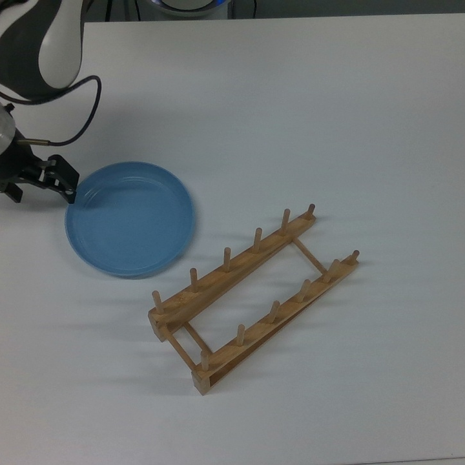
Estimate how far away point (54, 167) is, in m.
0.79
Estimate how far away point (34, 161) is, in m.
0.79
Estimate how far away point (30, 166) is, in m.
0.78
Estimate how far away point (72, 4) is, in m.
0.62
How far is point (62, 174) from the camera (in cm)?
80.0
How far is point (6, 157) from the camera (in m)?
0.74
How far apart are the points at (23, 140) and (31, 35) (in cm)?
19.9
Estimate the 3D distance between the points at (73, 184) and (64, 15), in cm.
27.1
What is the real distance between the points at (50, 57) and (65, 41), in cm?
2.6
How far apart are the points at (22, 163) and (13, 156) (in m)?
0.02
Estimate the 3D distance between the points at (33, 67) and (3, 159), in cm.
17.4
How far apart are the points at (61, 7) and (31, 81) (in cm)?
8.5
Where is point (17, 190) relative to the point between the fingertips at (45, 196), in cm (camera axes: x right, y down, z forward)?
-4.3, -1.0, -0.1
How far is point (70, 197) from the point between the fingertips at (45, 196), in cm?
5.0
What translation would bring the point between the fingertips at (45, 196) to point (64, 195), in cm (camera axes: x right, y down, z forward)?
4.1, 0.0, -3.8
